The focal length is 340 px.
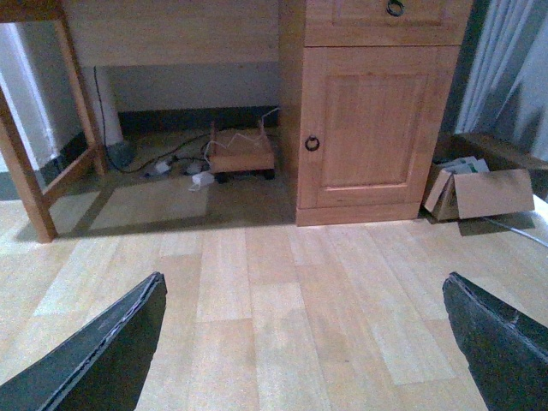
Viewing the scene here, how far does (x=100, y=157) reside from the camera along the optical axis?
1456 millimetres

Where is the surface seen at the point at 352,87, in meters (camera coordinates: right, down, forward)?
(0.206, -0.323, 0.901)

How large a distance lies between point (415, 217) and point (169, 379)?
86.2cm

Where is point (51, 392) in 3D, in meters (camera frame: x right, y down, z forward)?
(-0.039, 0.032, 0.059)

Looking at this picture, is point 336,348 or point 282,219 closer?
point 336,348

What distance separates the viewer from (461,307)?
0.301 ft

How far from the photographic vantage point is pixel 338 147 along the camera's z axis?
0.99m

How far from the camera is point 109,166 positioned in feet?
4.95

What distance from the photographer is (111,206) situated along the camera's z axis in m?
1.22

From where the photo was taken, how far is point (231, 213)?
115.8cm

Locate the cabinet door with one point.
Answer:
[368,128]

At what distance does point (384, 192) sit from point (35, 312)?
996 millimetres

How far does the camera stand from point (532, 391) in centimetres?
7.1

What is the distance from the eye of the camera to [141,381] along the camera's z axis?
0.09 m

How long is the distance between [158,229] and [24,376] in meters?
1.08

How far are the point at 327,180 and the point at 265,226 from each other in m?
0.24

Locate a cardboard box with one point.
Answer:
[479, 192]

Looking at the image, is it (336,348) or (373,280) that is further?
(373,280)

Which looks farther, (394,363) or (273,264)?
(273,264)
